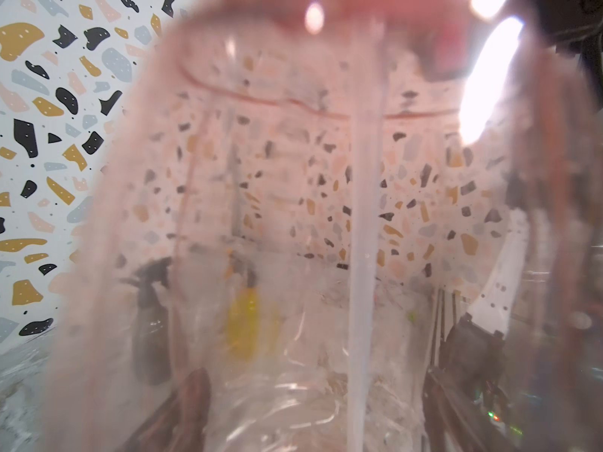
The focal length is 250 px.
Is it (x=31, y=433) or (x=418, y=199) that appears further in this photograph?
(x=418, y=199)

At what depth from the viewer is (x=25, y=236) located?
0.500m

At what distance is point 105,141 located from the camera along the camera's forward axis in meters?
0.585

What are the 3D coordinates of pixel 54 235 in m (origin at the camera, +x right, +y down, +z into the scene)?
(-0.488, 0.018, 0.534)

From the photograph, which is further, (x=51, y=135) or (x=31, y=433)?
(x=51, y=135)

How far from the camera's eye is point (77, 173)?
55.2 cm

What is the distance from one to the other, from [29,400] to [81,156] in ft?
1.361

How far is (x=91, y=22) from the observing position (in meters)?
0.533

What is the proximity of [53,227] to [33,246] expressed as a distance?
4.3cm

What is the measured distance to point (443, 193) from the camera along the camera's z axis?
1.882 ft

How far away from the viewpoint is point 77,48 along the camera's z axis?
52.2cm

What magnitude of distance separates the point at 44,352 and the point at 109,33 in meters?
0.594

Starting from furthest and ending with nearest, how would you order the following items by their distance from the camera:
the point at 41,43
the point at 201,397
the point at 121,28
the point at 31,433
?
the point at 121,28
the point at 41,43
the point at 31,433
the point at 201,397

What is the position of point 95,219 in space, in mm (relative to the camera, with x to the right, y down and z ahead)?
(-340, -9, 443)

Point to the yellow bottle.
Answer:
(243, 324)

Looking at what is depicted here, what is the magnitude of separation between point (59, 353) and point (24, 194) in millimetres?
273

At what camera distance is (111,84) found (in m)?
0.578

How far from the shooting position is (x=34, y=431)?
1.262ft
